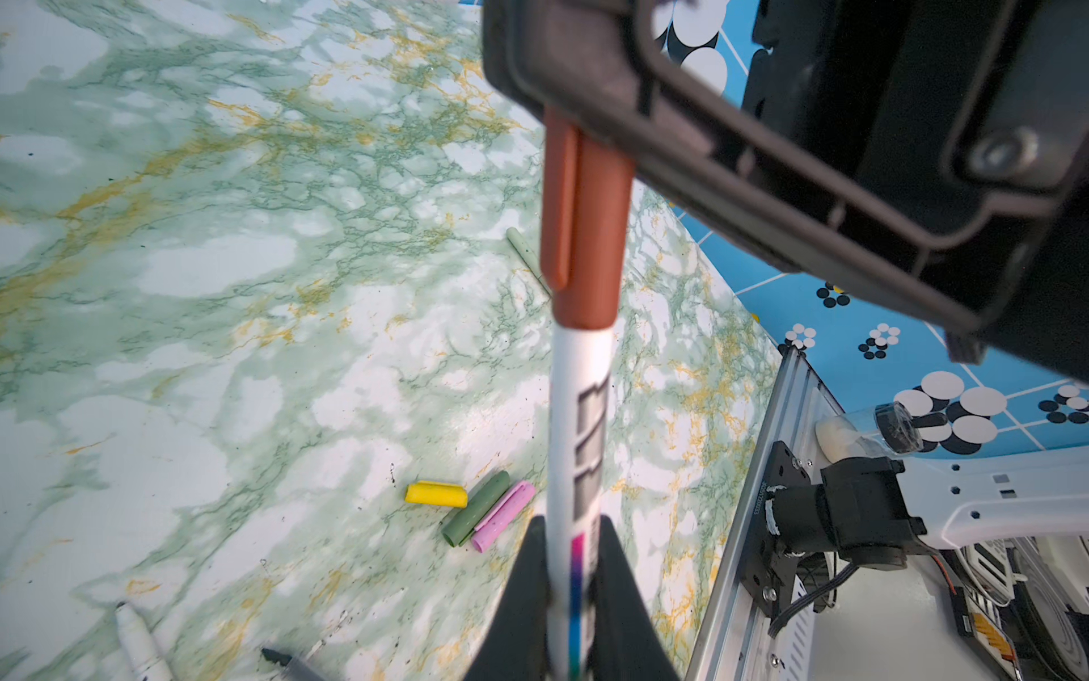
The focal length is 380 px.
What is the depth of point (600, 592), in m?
0.070
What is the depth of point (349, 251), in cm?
30.8
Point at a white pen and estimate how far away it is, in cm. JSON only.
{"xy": [138, 644], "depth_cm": 17.4}
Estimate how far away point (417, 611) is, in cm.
23.8
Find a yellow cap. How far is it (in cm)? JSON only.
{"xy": [425, 492], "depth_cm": 25.8}
